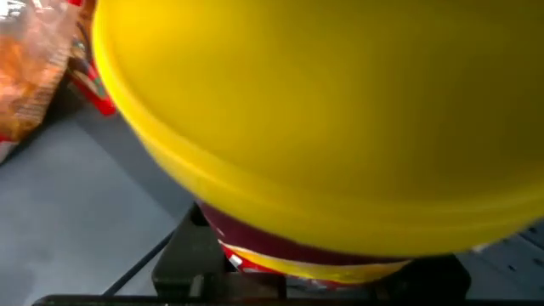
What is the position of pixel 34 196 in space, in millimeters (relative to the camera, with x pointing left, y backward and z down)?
(215, -253, 38)

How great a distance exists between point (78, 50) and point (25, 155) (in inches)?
4.70

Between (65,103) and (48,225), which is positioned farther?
(65,103)

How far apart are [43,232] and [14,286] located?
41mm

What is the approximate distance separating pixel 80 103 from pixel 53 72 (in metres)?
0.069

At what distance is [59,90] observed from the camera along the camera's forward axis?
326mm

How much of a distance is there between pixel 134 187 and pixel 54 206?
68 millimetres

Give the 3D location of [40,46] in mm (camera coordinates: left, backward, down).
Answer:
(194, -234, -91)

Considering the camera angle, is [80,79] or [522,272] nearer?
[522,272]

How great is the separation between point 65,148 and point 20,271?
0.119 metres

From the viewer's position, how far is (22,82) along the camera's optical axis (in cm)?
24.4

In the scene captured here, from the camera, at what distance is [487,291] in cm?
22.9

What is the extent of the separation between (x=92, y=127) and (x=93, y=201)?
0.093m

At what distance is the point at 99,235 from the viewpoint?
237 millimetres

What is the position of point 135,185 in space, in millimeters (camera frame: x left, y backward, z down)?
(129, -265, 29)

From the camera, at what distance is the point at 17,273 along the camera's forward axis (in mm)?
218

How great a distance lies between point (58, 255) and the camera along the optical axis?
0.743ft

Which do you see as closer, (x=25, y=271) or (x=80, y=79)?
(x=25, y=271)

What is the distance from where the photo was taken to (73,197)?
0.255 m

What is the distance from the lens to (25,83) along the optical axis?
24.6 centimetres

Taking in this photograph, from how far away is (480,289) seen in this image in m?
0.229
